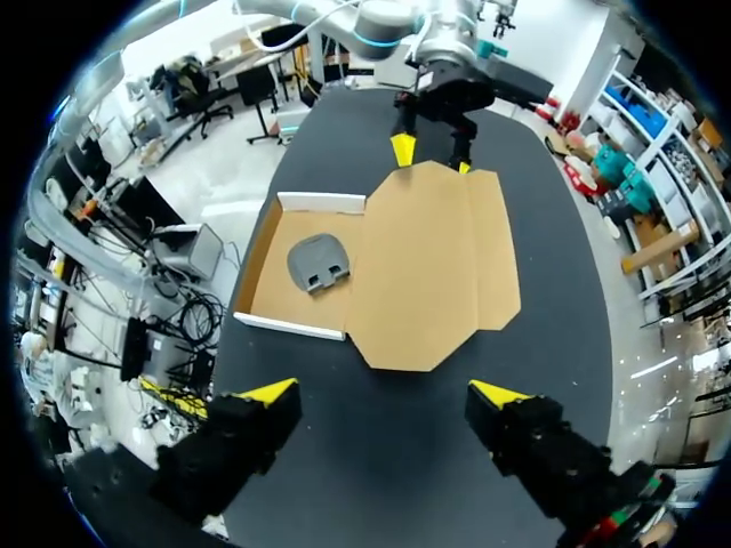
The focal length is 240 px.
### Report the depth value at the surface at (503, 357).
0.297 metres.

### closest to cam between the surface at (291, 386) and the surface at (191, 409)?
The surface at (291, 386).

### How far back from the lens is the surface at (407, 95)?
0.220 metres.

### How far is the surface at (259, 158) from me, looking through this camera?
1.447 metres.

### Estimate depth: the surface at (490, 301).
0.196 metres.

